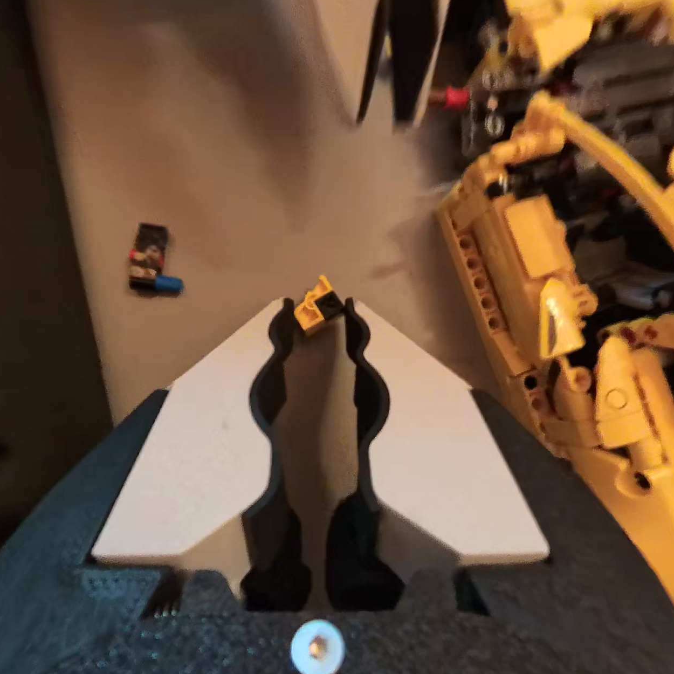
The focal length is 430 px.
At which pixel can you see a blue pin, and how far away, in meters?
[167,286], 0.147 meters

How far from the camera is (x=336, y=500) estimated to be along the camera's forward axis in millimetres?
154

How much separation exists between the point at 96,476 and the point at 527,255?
12.8 cm

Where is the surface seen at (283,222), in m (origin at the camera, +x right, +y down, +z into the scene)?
(-0.020, -0.043, 0.164)

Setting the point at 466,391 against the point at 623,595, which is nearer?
the point at 623,595

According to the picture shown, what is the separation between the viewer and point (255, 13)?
0.563 ft

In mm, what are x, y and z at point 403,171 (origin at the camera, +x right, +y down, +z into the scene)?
(26, -66, 175)

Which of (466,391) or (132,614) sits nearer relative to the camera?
(132,614)

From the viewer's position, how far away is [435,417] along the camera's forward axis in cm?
8.8

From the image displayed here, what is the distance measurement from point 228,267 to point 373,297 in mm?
55

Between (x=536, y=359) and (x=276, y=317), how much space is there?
86 millimetres

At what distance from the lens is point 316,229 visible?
0.542 ft

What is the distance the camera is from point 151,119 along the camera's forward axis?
0.522 feet

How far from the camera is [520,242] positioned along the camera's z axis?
0.450ft

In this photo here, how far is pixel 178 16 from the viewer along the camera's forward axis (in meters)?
0.166

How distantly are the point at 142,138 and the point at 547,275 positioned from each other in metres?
0.147

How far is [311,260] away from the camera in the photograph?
0.537 ft

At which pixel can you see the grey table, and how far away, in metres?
[200,168], 0.160 metres
